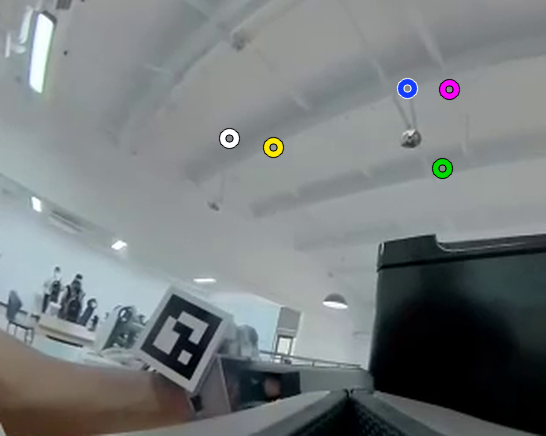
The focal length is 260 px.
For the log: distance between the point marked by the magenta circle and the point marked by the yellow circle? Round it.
It comes to 2.3 m.

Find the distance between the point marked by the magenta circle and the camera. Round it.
It's about 2.1 m away.

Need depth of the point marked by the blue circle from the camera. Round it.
The camera is 2.2 m from the point marked by the blue circle.

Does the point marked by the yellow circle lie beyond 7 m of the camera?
Nope

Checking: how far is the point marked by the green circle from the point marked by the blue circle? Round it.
They're about 1.4 m apart.

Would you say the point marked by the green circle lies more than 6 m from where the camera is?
Nope

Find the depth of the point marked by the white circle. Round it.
Somewhere near 3.7 m.

